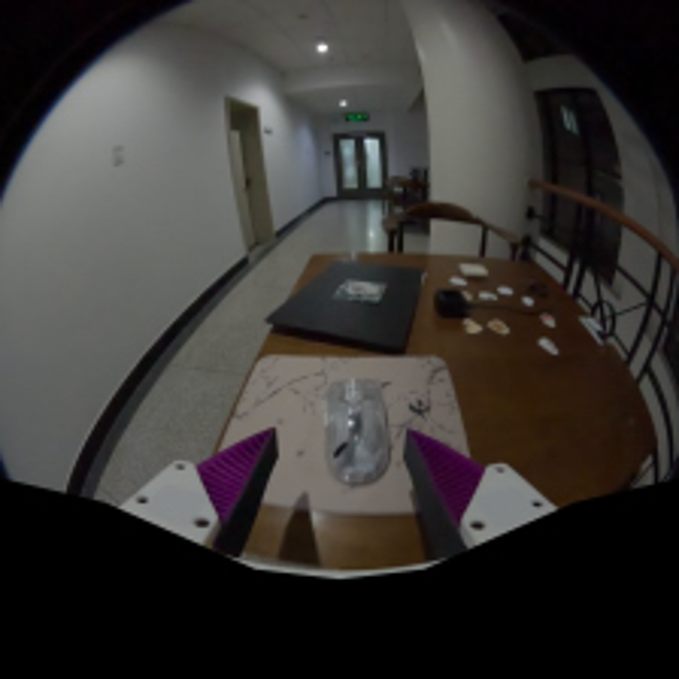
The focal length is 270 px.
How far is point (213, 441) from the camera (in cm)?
108.2
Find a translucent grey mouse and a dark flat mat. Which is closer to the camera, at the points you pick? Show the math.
Translucent grey mouse: pixel (359, 431), depth ≈ 23.8 cm
Dark flat mat: pixel (356, 298), depth ≈ 48.1 cm
Comparison: 23.8 < 48.1
Answer: translucent grey mouse
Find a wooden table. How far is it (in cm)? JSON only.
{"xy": [531, 410], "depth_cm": 25.7}
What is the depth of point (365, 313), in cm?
43.7
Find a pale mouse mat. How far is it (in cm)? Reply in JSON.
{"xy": [289, 395], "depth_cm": 31.7}
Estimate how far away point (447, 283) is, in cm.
54.3
